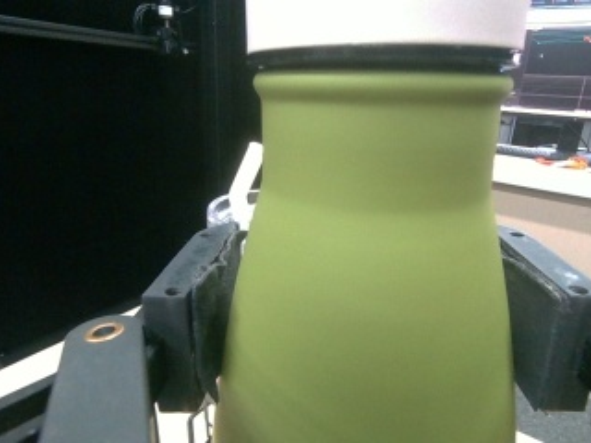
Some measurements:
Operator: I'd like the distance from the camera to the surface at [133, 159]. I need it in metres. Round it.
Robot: Depth: 1.41 metres.
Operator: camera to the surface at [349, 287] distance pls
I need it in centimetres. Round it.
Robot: Roughly 6 centimetres.
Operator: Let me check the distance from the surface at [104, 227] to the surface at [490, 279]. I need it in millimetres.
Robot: Just about 1484 millimetres.
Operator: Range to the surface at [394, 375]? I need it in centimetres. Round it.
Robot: Looks like 6 centimetres.
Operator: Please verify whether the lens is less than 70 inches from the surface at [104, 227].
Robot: Yes
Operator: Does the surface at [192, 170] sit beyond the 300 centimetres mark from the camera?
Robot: No
